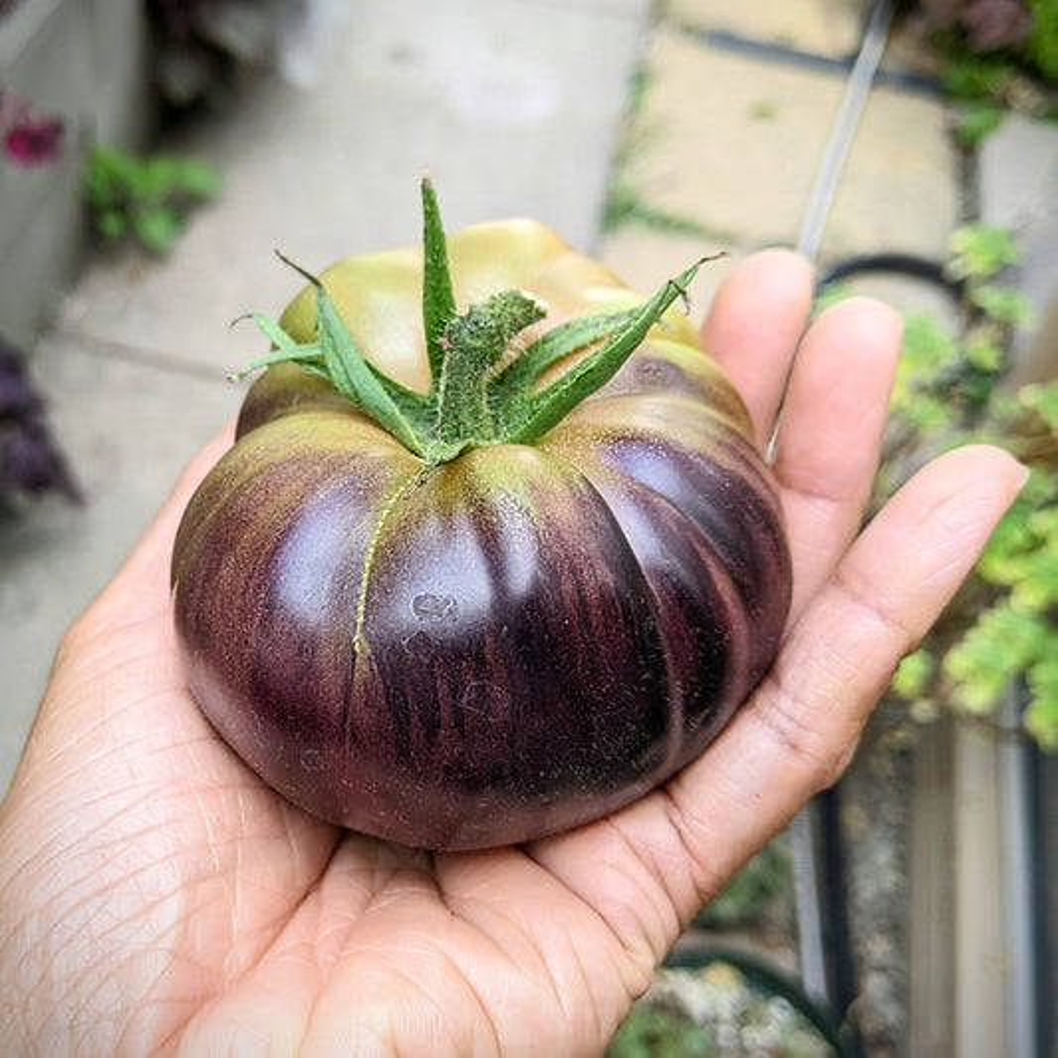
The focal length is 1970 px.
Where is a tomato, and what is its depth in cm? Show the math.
Pixel: (477, 546)
Edge pixels: (328, 820), (620, 284)
Size in the image = sqrt((620 - 328)^2 + (820 - 284)^2) = 610 px
Real size ≈ 8.4 cm
Depth = focal length * real size / size in the image = 1970 * 8.4 / 610 = 27.1 cm
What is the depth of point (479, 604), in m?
0.26
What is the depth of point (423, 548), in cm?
26.3
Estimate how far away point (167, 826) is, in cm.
28.6
